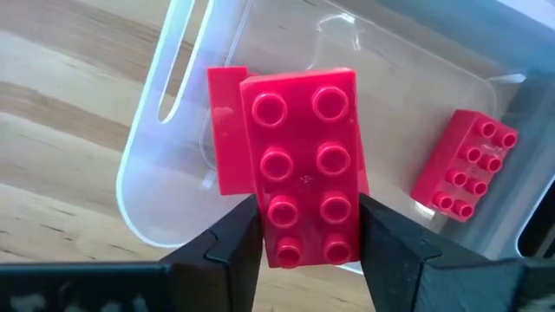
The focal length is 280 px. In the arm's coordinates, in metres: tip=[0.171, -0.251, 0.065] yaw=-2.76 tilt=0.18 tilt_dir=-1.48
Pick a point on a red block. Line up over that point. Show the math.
Red block: pixel (303, 148)
Where the gripper would land: (309, 204)
Error right in the image ≈ -0.006 m
Error up in the image ≈ 0.025 m
Image right, in the arm's axes = (cos(yaw), sin(yaw)) = (cos(-2.76), sin(-2.76)) = (-0.928, -0.372)
Image up, in the arm's axes = (-sin(yaw), cos(yaw)) = (0.372, -0.928)
Move = error right · image right + error up · image up = -0.006 · (-0.928, -0.372) + 0.025 · (0.372, -0.928) = (0.015, -0.021) m
New position = tip + move = (0.171, -0.251) + (0.015, -0.021) = (0.186, -0.272) m
Length of the move = √(0.015² + (-0.021)²) = 0.026 m
Lined up already (within 0.02 m)? 0.026 ≥ 0.02, so no
